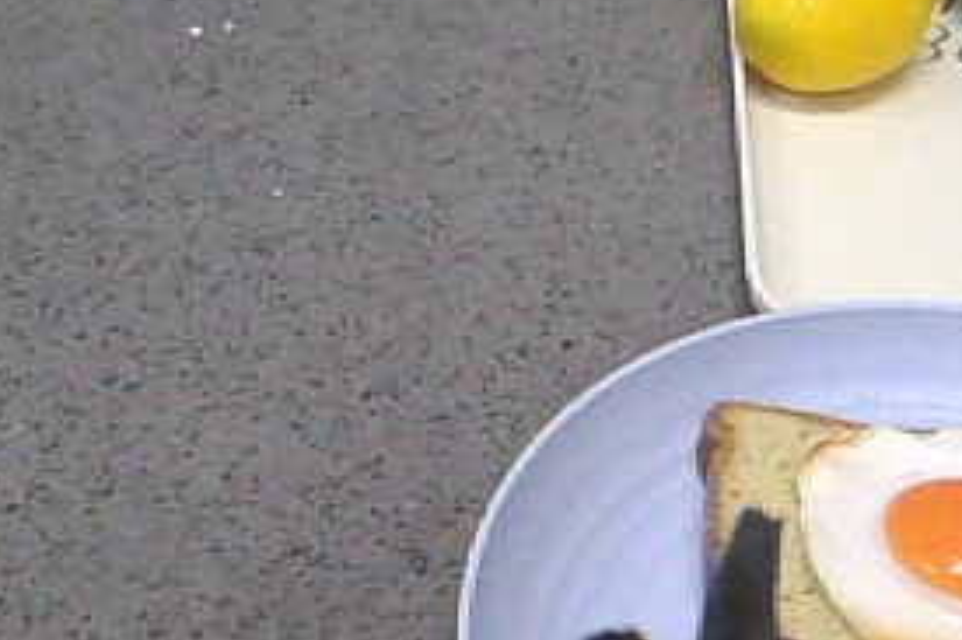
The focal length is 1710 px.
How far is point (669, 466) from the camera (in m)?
0.41
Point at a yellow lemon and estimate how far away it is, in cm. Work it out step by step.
Location: (834, 1)
Edges: (736, 3), (932, 3)
Apparent size = 932 - 736 = 196 px
Real size ≈ 6.5 cm
Depth = focal length * real size / apparent size = 1710 * 6.5 / 196 = 56.7 cm
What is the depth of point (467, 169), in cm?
53.3
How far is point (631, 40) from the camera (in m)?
0.61
